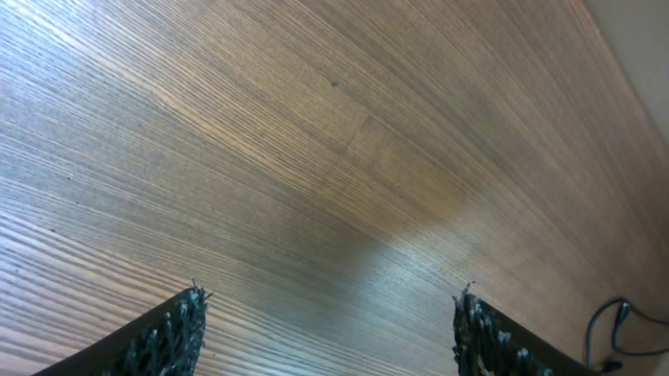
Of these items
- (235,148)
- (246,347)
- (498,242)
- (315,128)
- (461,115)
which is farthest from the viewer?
(498,242)

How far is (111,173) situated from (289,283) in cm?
18.4

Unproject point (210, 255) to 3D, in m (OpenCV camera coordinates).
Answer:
(-0.111, 0.059, 0.303)

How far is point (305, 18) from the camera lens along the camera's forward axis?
291mm

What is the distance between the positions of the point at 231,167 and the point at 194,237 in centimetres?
6.9

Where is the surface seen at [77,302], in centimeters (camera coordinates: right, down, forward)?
(-20.6, 9.1, 26.8)

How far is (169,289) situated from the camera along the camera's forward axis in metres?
0.295

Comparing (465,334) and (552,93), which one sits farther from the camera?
(552,93)

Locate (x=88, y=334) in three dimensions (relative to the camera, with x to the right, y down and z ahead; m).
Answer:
(-0.203, 0.120, 0.276)

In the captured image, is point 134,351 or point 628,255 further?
point 628,255

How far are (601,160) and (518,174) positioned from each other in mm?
177

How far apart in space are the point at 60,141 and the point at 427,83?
0.324 meters

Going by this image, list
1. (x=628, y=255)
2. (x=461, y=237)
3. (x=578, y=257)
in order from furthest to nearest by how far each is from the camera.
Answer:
(x=628, y=255), (x=578, y=257), (x=461, y=237)

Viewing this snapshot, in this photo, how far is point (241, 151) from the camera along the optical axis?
0.294 metres

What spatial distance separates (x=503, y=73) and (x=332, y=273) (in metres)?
0.300

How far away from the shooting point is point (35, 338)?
0.860ft

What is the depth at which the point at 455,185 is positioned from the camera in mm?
400

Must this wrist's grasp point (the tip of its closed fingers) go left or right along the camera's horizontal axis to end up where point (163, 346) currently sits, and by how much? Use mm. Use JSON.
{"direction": "left", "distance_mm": 37}

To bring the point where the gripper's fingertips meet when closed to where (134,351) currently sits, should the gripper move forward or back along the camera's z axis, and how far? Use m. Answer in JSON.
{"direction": "back", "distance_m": 0.031}

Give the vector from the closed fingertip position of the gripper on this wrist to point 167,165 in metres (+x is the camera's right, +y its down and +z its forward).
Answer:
(-0.134, -0.053, 0.178)

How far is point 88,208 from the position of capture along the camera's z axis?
0.257 meters

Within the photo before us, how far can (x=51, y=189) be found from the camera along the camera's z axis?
0.246 m

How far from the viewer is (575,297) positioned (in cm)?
55.9

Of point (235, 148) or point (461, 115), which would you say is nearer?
point (235, 148)

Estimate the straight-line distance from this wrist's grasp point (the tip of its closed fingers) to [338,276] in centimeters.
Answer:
27.3

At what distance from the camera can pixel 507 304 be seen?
490 mm

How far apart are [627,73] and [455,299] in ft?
1.340
